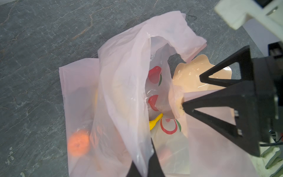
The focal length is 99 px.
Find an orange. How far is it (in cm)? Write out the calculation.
Position in the image: (78, 142)
Edge pixels: (67, 143), (89, 142)
Span in the image = √((89 - 67)² + (143 - 142)²) = 22 px
Physical span ≈ 5.7 cm
Distance from the camera = focal length · physical span / span in the image = 99 · 5.7 / 22 = 25.7 cm
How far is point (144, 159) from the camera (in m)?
0.067
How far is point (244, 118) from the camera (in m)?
0.087
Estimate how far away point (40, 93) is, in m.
0.281
